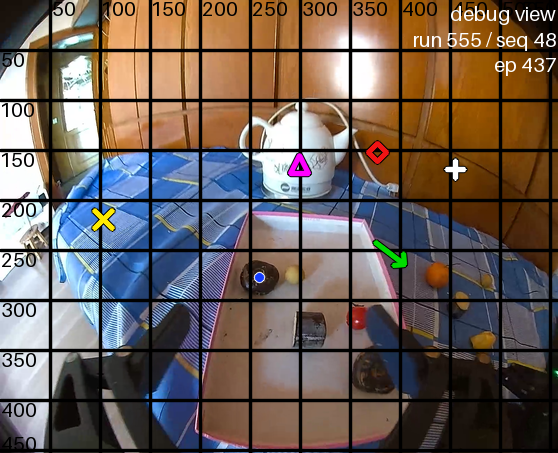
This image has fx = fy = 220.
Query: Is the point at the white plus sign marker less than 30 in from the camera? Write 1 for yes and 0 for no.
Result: 1
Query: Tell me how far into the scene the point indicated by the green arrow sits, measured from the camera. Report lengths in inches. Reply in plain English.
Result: The point indicated by the green arrow is at a depth of 11.7 in.
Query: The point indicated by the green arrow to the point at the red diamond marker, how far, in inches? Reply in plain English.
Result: The Euclidean distance from the point indicated by the green arrow to the point at the red diamond marker measures 12.5 in.
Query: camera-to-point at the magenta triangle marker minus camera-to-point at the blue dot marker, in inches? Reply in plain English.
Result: Subtracting the depth of the point at the blue dot marker from that of the point at the magenta triangle marker gives 5.0 in.
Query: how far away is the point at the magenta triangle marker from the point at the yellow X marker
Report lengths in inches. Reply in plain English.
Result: The actual distance between the point at the yellow X marker and the point at the magenta triangle marker is close to 17.8 in.
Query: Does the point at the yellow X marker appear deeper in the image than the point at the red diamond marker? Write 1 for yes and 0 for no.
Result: 0
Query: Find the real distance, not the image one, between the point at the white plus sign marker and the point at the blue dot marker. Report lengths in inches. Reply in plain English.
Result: The straight-line distance between the point at the white plus sign marker and the point at the blue dot marker is 21.0 in.
